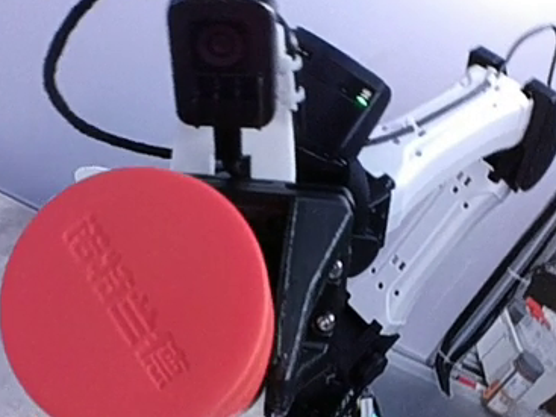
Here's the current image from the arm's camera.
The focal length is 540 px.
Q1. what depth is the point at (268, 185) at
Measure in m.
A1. approx. 0.202 m

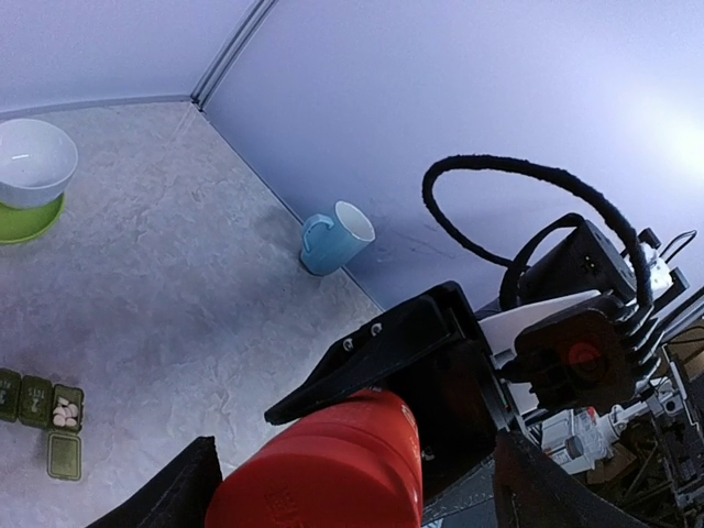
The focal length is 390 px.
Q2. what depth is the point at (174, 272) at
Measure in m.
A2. approx. 0.448 m

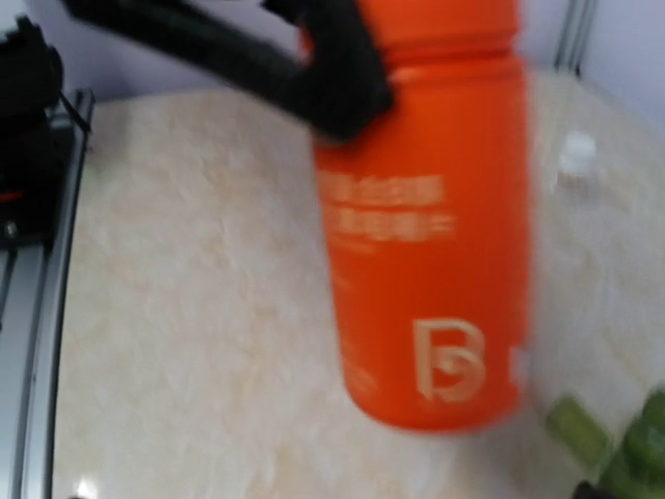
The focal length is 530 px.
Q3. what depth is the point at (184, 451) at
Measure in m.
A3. approx. 0.278 m

